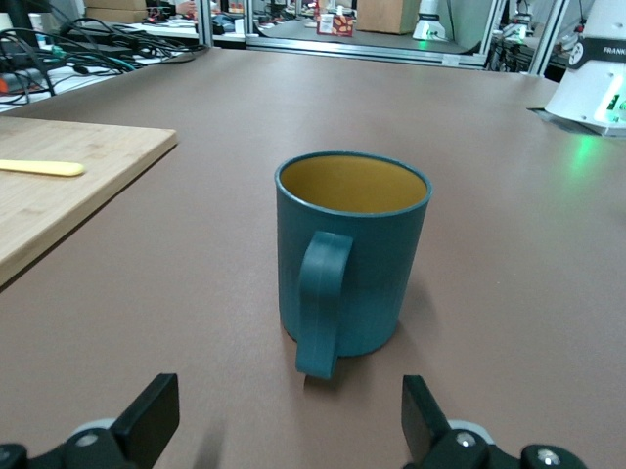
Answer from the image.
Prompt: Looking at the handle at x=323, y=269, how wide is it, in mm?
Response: 16

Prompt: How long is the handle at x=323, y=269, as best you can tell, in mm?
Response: 68

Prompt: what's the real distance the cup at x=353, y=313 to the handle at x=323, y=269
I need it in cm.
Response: 4.9

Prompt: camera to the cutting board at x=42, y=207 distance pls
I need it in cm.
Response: 30.4

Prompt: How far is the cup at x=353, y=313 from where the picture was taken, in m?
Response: 0.194

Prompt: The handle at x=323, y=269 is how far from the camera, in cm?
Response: 15.6

